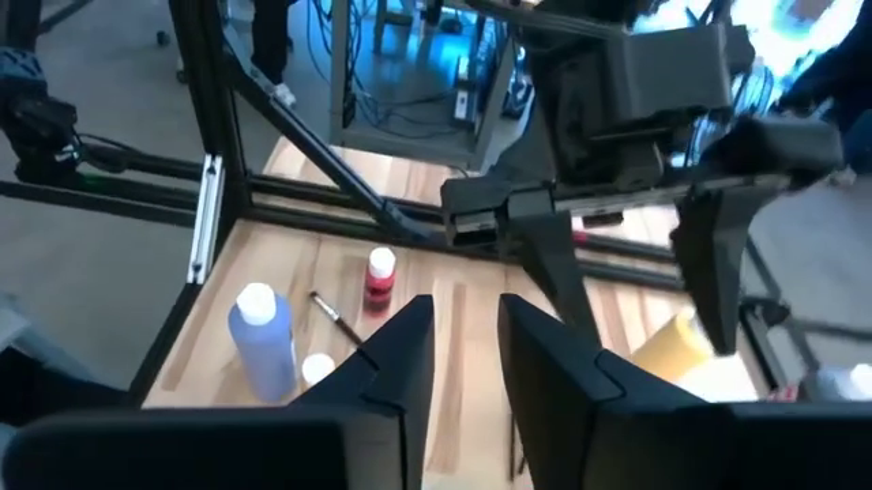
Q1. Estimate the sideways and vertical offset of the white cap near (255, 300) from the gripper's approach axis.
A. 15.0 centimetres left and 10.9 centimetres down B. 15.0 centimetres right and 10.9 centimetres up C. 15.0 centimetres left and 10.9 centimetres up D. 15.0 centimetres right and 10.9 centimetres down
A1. A.

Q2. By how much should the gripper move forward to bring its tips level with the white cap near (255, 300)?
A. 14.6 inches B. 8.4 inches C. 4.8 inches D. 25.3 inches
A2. B.

